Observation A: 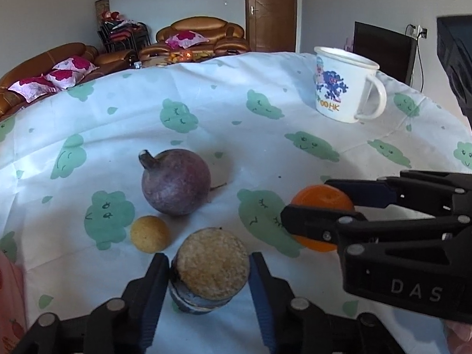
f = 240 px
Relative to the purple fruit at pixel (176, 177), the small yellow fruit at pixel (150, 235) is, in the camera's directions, 0.016 m to the left, 0.037 m down and 0.007 m back.
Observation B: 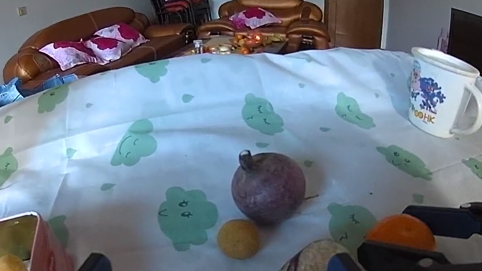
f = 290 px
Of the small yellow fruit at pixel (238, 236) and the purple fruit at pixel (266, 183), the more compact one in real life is the small yellow fruit.
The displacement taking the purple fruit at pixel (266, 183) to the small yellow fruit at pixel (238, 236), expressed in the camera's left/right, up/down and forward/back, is 0.019 m to the left, 0.032 m down and 0.010 m back.
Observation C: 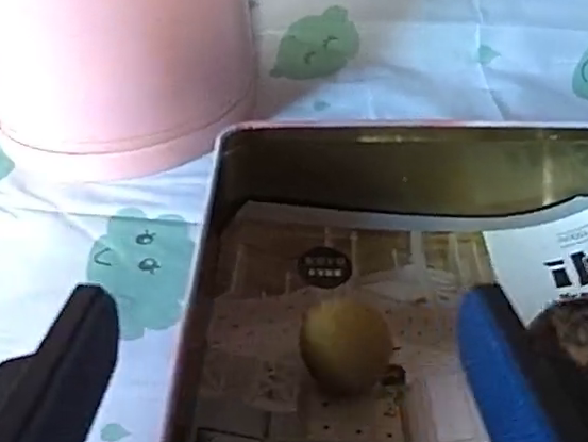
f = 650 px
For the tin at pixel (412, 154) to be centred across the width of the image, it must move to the left.
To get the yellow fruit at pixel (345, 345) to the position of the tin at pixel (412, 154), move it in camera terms 0.030 m to the right, 0.050 m up and 0.063 m forward.
